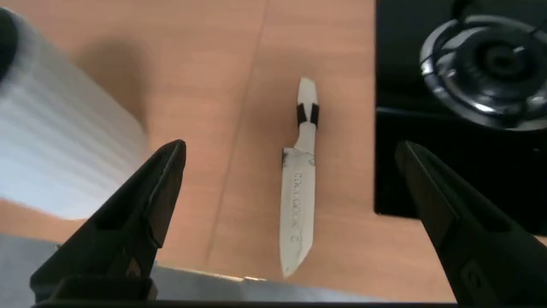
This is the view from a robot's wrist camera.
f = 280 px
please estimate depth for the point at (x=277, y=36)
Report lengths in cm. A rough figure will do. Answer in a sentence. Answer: The distance from the camera to the point at (x=277, y=36) is 49 cm.
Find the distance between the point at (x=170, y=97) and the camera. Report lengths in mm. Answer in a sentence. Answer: Relative to the camera, the point at (x=170, y=97) sits at a depth of 447 mm.
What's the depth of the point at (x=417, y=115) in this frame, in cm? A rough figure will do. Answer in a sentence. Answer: The point at (x=417, y=115) sits 40 cm from the camera.
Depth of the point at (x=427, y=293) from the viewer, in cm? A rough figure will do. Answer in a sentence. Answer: The distance from the camera to the point at (x=427, y=293) is 31 cm.
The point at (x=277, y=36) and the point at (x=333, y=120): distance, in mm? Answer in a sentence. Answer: The distance of the point at (x=277, y=36) from the point at (x=333, y=120) is about 197 mm.
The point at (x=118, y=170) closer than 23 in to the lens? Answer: Yes.
